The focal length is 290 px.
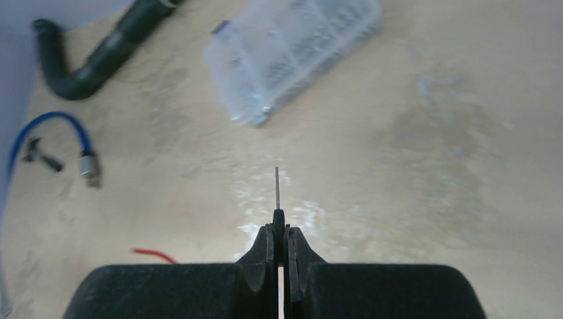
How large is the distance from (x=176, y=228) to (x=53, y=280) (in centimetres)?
35.1

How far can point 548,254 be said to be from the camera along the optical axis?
0.734ft

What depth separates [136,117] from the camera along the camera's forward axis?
1.689ft

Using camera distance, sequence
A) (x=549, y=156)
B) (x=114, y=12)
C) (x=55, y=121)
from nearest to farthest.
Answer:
(x=549, y=156) → (x=114, y=12) → (x=55, y=121)

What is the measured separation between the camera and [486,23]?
272 millimetres

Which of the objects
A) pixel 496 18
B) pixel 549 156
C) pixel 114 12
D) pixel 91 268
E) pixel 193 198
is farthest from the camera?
pixel 114 12

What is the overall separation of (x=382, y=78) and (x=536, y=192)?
0.568ft

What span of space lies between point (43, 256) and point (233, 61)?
1.915 feet

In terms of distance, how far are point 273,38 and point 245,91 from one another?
7.1cm

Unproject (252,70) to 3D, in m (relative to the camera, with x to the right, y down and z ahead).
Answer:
(-0.042, -0.113, 0.354)

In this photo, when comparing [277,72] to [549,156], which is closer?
[549,156]

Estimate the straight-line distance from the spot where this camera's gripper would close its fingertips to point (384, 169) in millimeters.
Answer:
182

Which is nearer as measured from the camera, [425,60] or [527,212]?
[527,212]

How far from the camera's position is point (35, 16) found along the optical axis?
27.13 inches

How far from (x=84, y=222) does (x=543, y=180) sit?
67.2 centimetres

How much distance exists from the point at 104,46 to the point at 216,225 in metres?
0.411

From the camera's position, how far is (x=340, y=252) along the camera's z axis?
301mm

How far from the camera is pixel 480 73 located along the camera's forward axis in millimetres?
267

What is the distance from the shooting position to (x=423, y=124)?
28.3cm

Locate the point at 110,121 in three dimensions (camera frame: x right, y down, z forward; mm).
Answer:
(-341, -79, 553)

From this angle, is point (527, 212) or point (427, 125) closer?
point (527, 212)

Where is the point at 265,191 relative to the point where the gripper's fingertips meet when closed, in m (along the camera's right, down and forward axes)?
(-0.024, -0.001, 0.212)

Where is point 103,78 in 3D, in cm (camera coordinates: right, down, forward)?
(-36.4, -16.7, 56.7)

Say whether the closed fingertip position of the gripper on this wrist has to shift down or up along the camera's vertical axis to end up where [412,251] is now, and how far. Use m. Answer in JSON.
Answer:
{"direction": "down", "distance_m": 0.047}

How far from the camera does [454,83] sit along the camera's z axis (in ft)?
0.906

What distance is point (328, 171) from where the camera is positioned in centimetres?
32.3

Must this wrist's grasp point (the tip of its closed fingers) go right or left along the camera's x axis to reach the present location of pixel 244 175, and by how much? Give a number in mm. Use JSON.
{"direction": "left", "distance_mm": 52}
